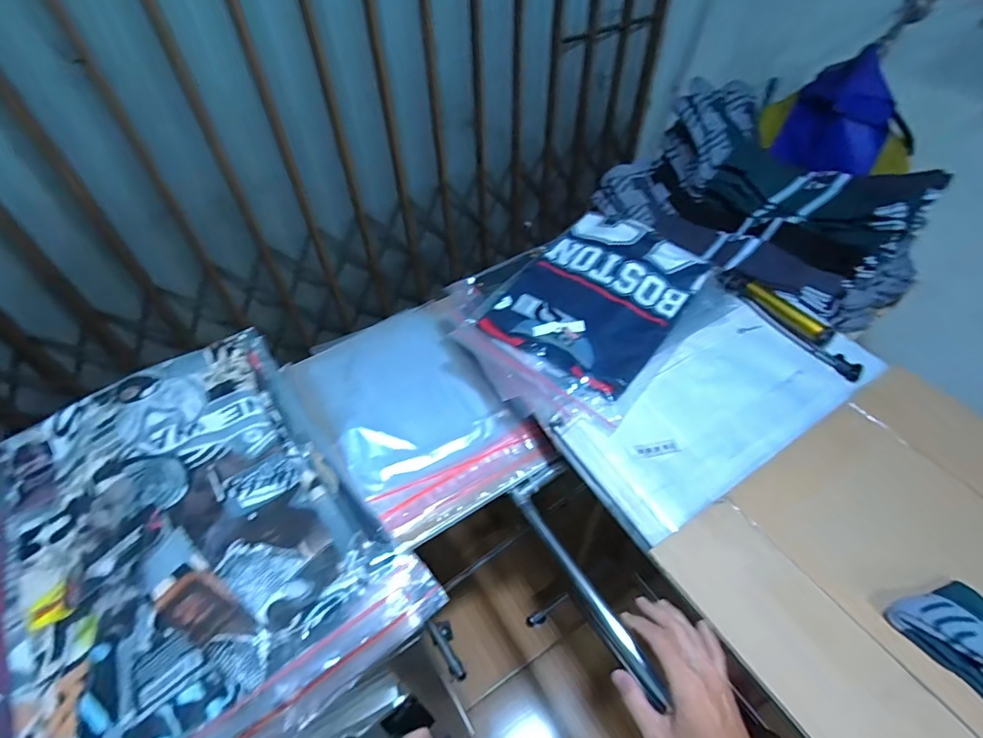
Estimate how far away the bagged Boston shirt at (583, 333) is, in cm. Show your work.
Endpoints: (641, 224), (527, 402)
Actual size ~ 34.1 cm
Size in the image = sqrt((641 - 527)**2 + (402 - 224)**2) = 211 px
Focal length ~ 500 px
Distance from the camera = focal length * actual size / size in the image = 500 * 34.1 / 211 = 80.8 cm
